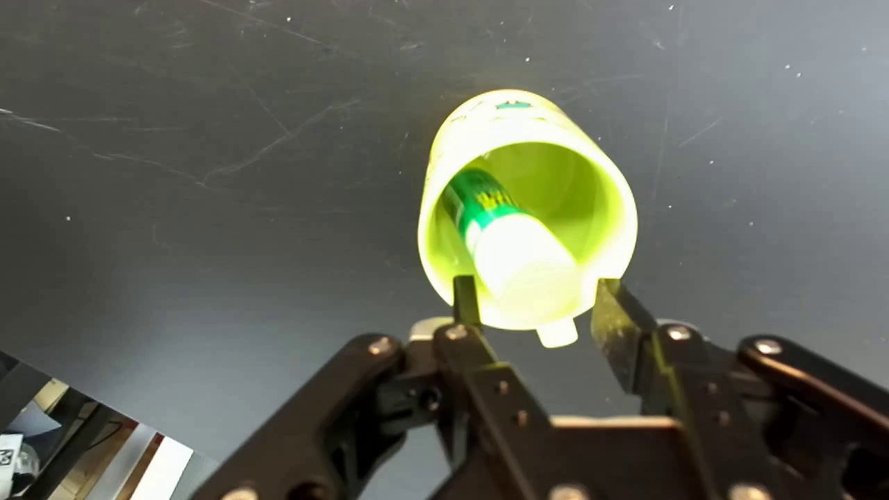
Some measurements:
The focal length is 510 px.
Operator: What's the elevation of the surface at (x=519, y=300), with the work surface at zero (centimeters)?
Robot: It's 12.3 cm up.
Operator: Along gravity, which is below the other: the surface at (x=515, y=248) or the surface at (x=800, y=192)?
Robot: The surface at (x=800, y=192) is lower.
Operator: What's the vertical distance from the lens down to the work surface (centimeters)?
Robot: The camera is at 27.4 cm.
